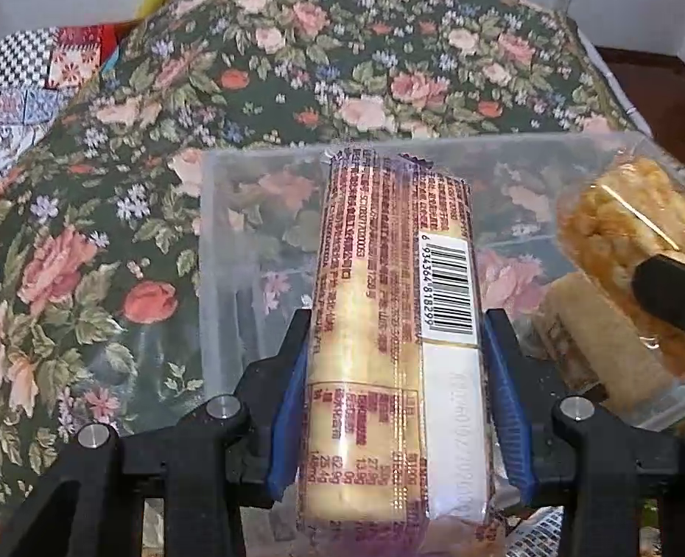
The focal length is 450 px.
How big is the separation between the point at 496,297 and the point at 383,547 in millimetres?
181

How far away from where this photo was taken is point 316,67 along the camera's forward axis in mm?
428

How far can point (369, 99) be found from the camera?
41.4 centimetres

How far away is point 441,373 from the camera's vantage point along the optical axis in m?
0.098

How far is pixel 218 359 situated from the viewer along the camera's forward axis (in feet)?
0.439

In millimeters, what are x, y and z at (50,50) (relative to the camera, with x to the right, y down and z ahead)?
(-581, -396, 653)

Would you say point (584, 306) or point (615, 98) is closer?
point (584, 306)

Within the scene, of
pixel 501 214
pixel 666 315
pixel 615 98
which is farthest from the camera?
pixel 615 98

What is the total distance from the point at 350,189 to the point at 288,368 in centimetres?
5.2

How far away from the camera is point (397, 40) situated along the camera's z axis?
0.470 metres

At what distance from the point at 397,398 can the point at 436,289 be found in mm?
30

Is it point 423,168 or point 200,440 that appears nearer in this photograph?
point 200,440

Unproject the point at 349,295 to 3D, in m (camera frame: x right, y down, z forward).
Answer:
(0.002, 0.004, 0.104)

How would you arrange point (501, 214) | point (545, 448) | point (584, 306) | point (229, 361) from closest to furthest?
point (545, 448) → point (229, 361) → point (584, 306) → point (501, 214)

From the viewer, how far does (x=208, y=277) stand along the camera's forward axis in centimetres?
15.0

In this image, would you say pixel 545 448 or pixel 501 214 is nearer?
pixel 545 448

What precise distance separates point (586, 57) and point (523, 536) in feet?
1.961

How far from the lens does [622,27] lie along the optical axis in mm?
1479

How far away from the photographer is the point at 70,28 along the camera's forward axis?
661 mm

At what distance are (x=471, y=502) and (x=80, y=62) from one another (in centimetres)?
90.8

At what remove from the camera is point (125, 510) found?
66 mm

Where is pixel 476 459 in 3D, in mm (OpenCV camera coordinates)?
(27, 40, 89)

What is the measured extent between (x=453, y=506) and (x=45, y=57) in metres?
0.938
